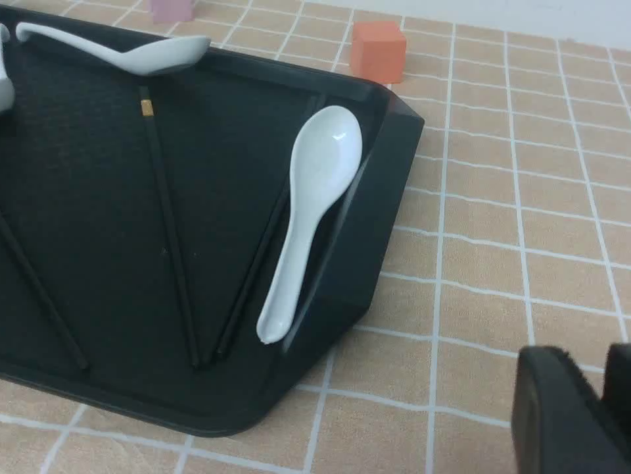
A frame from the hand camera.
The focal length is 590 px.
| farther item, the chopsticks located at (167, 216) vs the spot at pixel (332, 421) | The chopsticks located at (167, 216) |
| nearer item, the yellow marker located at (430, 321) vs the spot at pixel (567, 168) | No yellow marker in view |
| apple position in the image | Not visible |
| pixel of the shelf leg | Can't see any shelf leg |
